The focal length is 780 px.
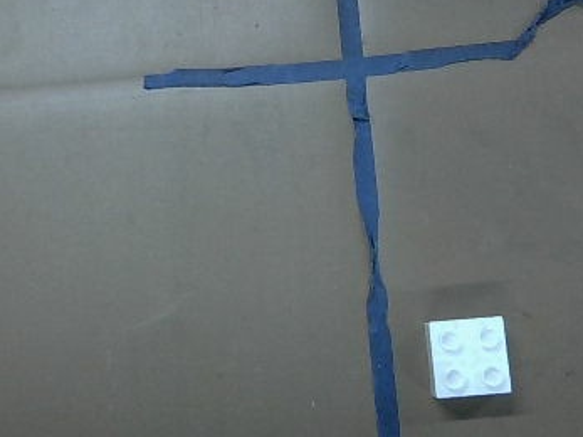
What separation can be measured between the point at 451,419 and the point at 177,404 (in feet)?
0.40

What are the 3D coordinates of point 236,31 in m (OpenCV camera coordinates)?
(-0.027, -0.092, 0.380)

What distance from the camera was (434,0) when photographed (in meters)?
0.37

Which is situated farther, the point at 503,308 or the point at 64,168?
the point at 64,168

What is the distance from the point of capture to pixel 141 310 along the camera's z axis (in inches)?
14.32

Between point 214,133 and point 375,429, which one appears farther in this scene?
point 214,133

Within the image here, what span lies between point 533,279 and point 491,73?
0.10 metres

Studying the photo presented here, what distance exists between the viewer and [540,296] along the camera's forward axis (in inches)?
13.67

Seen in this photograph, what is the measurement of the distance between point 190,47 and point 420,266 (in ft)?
0.51

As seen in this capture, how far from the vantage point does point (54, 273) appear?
37.1 cm

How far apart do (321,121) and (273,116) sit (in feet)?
0.08

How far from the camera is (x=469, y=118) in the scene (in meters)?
0.36

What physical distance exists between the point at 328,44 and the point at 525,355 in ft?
0.56

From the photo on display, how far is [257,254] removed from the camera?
363 millimetres

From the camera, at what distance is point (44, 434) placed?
35.9 centimetres

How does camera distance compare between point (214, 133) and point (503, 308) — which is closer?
point (503, 308)

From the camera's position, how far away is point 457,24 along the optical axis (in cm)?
37.0

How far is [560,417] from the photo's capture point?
1.110ft

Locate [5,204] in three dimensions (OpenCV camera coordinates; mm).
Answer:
(-136, -7, 378)

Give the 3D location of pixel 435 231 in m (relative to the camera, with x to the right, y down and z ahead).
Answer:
(0.067, 0.006, 0.356)

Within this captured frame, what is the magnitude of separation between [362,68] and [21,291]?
0.631ft
